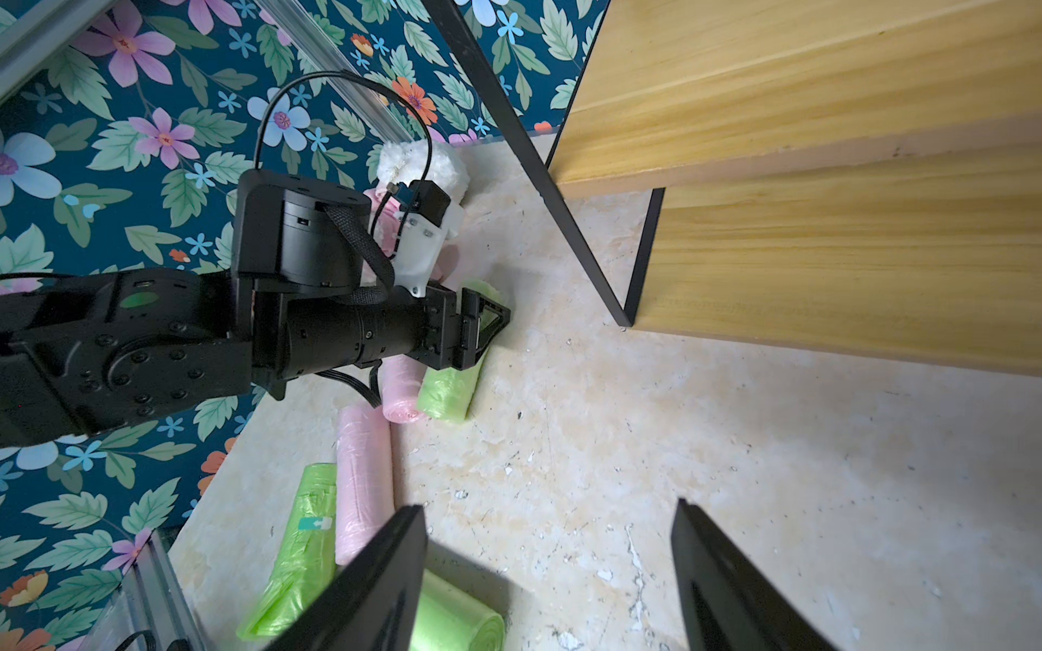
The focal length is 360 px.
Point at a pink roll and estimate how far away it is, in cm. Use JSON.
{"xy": [363, 439], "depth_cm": 36.6}
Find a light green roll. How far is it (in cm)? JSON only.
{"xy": [457, 625], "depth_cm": 24.3}
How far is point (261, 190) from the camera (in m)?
0.191
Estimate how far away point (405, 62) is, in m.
0.587
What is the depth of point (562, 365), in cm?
34.8
